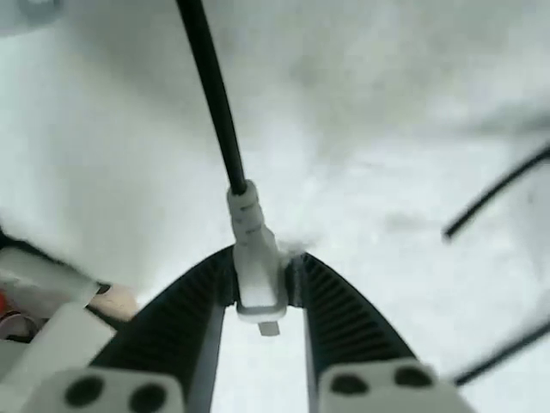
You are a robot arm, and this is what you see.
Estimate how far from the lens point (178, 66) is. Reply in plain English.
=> Estimated at 13.4 centimeters.
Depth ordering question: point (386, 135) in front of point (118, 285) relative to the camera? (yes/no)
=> Yes.
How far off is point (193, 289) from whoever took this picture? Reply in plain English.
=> Point (193, 289) sits about 10.9 centimeters away.
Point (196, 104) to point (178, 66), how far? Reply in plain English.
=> approx 1.4 centimeters
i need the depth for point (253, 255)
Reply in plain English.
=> Estimated at 11.6 centimeters.
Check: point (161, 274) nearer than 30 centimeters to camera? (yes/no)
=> Yes.
